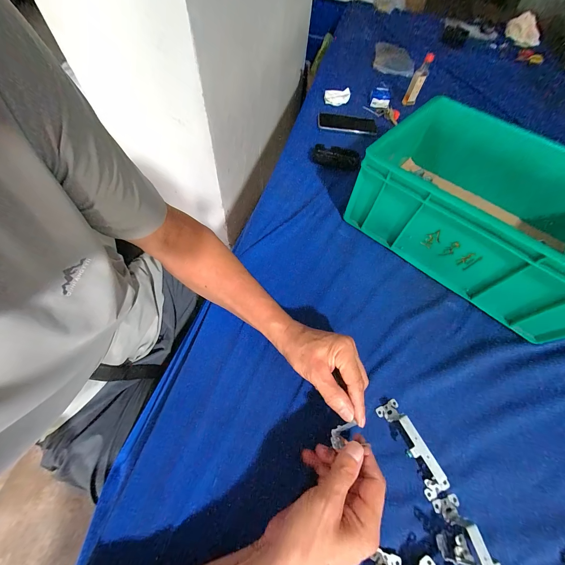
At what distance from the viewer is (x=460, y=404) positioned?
342 mm

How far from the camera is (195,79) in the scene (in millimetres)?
633

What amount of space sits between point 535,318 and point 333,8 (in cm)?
166.0

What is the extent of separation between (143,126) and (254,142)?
465mm

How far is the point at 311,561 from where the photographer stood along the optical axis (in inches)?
7.75

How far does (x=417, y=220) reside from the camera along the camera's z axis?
1.310 feet

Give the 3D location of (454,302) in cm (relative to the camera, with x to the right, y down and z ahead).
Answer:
(29.9, 3.5, 42.0)

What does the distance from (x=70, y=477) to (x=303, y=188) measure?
0.63m

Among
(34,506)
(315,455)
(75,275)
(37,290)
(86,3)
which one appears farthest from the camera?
(34,506)

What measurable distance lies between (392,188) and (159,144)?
0.77 metres

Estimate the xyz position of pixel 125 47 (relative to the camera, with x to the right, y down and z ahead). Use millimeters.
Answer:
(-377, -567, 582)

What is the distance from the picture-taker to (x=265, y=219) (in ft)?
1.59

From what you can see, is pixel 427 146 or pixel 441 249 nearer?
pixel 441 249

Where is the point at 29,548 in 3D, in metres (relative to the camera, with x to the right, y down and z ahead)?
(-0.655, 0.689, 0.625)

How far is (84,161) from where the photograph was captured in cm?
19.4

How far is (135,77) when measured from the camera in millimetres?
643

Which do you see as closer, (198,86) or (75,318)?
(75,318)

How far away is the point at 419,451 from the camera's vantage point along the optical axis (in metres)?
0.28

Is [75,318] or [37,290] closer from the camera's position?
[37,290]

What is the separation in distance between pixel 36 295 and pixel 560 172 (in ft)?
2.68

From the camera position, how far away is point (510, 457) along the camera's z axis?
312 millimetres

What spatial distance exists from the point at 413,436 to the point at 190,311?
1.395 ft

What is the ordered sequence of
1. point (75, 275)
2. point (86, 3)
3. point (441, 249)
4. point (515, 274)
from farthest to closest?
point (86, 3) → point (441, 249) → point (515, 274) → point (75, 275)
